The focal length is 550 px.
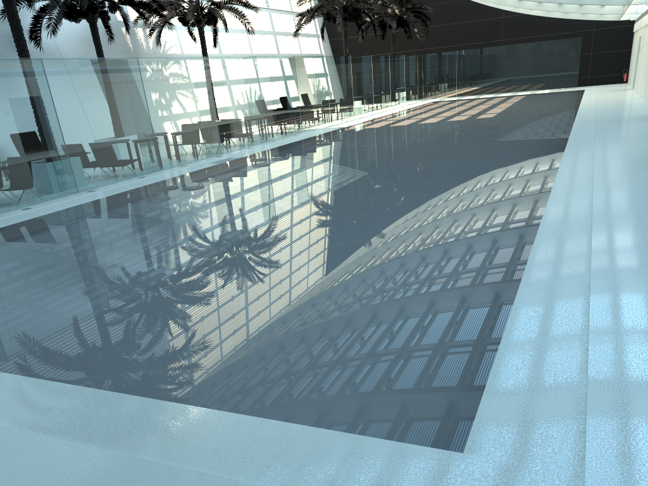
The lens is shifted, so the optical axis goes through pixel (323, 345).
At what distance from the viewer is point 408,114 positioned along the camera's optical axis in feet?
84.1

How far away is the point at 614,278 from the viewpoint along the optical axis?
468 cm

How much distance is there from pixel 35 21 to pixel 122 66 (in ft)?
18.7

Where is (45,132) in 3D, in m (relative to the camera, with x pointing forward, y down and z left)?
(11.24, -4.34, 5.67)

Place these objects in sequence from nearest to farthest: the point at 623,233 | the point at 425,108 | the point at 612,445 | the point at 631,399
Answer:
the point at 612,445 < the point at 631,399 < the point at 623,233 < the point at 425,108

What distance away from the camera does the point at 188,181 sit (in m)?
12.5

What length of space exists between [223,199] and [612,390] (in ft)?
27.0

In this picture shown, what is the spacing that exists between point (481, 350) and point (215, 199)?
750 cm

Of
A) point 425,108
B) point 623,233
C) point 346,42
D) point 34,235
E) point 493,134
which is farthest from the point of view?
point 425,108

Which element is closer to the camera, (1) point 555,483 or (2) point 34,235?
(1) point 555,483

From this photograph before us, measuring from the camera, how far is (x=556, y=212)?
701 cm

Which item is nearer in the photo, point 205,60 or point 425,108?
point 205,60

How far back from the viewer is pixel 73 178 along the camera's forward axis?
39.2 ft

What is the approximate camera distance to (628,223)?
20.1 feet

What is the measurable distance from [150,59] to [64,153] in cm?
382

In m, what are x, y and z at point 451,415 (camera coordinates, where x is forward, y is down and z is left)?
(3.14, 0.40, -0.73)

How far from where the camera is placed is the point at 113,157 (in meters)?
12.9

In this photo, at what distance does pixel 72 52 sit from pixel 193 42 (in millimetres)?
7442

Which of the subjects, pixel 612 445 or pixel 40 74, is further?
pixel 40 74

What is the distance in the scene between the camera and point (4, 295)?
598 centimetres

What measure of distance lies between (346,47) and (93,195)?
19.9m

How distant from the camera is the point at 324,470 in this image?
2.77 meters

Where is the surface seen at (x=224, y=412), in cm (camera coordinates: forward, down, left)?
(338, 41, 61)
